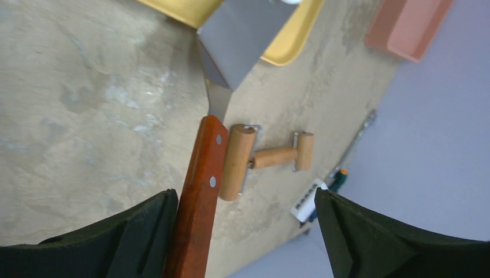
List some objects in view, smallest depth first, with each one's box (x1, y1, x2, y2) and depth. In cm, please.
- wooden roller: [218, 124, 257, 201]; 30.3 cm
- yellow tray: [138, 0, 324, 66]; 30.4 cm
- wooden roller: [251, 147, 298, 169]; 35.3 cm
- wooden roller: [295, 133, 314, 170]; 40.7 cm
- metal wrench: [324, 110, 377, 187]; 62.0 cm

